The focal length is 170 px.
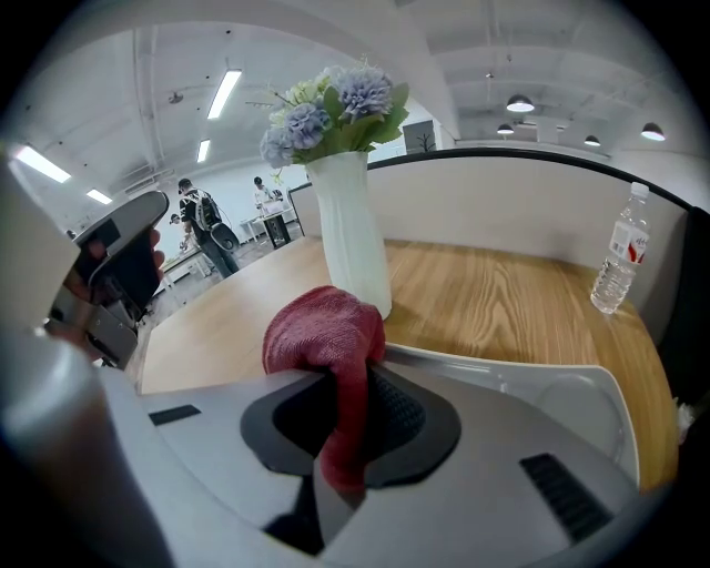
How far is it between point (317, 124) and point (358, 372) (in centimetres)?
18.6

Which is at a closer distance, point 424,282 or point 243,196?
point 424,282

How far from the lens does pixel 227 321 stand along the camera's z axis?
348 mm

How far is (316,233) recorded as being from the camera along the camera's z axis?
788 millimetres

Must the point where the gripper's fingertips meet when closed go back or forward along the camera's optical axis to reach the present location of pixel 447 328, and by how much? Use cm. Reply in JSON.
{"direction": "forward", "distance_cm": 11.8}

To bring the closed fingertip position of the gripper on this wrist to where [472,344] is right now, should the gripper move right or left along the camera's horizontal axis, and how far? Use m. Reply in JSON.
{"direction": "right", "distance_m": 0.163}

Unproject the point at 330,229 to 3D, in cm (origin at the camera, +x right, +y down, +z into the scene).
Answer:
(-3.2, -6.0, 19.6)

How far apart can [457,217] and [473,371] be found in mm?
425

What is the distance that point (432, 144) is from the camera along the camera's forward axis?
338.6 centimetres

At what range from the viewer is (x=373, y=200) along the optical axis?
1.733 ft

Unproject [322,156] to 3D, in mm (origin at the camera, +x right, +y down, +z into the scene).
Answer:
(-35, -124, 147)

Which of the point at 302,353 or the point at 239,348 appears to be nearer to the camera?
the point at 302,353

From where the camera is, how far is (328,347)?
9.0 centimetres

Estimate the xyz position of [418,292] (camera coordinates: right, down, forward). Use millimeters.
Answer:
(118, 25, 309)

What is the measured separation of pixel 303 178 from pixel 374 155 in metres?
2.88

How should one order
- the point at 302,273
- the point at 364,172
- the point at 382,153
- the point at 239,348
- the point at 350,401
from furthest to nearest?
the point at 382,153
the point at 302,273
the point at 239,348
the point at 364,172
the point at 350,401

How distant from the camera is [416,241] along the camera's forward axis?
0.51 m

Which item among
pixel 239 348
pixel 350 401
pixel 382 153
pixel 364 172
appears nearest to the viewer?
pixel 350 401

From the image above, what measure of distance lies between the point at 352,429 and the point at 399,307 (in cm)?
22.1

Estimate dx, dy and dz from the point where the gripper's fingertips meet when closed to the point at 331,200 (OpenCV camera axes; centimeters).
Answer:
(-2.1, -14.1, 7.0)

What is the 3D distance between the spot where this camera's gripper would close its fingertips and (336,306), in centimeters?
3.5

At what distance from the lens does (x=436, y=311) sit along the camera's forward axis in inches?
10.19

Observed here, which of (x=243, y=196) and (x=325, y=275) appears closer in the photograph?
(x=325, y=275)

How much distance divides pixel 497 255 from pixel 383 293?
34.6 centimetres

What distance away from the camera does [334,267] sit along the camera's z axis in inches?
8.63

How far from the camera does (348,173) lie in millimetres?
161

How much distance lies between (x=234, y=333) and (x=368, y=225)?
0.35m
